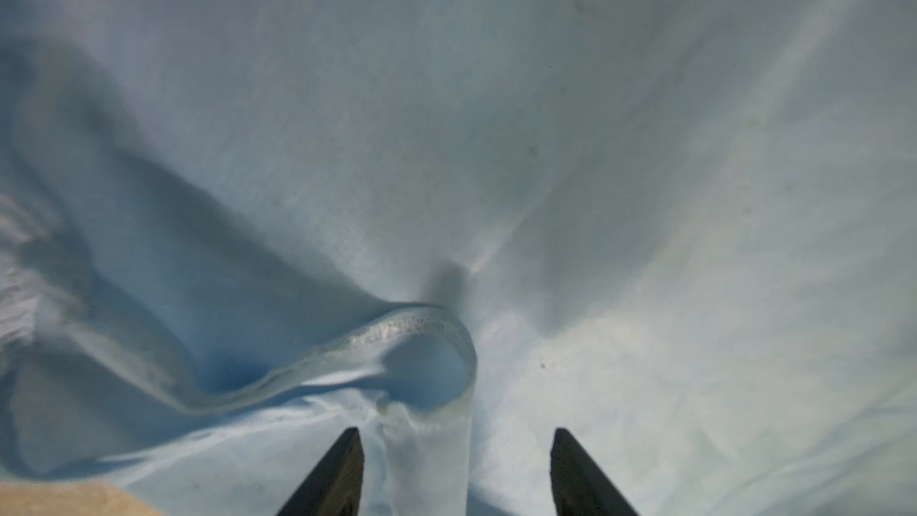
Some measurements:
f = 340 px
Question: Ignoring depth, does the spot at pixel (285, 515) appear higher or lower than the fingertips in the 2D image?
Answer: Lower

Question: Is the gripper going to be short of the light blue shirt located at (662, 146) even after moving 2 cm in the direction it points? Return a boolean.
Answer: True

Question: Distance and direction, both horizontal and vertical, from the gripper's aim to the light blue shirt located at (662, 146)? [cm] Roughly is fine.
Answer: right 6, up 7

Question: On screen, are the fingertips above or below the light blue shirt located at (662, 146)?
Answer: Below

